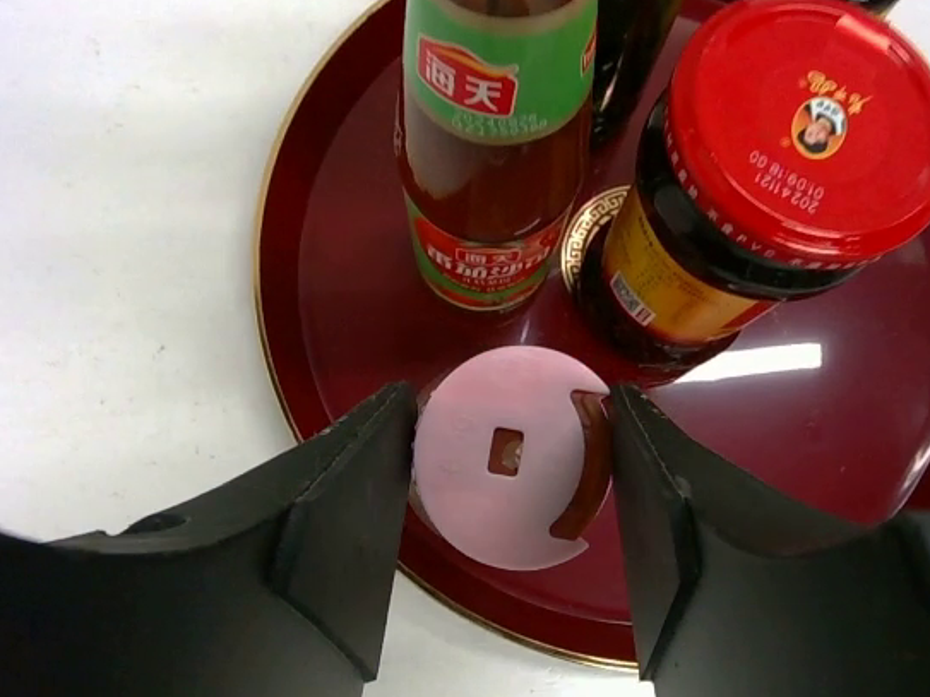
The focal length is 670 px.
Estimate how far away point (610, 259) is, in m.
0.22
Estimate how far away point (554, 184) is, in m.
0.17
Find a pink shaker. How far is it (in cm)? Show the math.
Position in the image: (506, 458)
Endpoints: (512, 348), (512, 567)
Size in the image = 567 - 348 = 219 px
Real size ≈ 4.5 cm
Depth = focal length × real size / size in the image = 670 × 4.5 / 219 = 13.8 cm
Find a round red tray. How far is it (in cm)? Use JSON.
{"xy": [870, 428], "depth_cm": 26.8}
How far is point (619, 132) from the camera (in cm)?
28.9
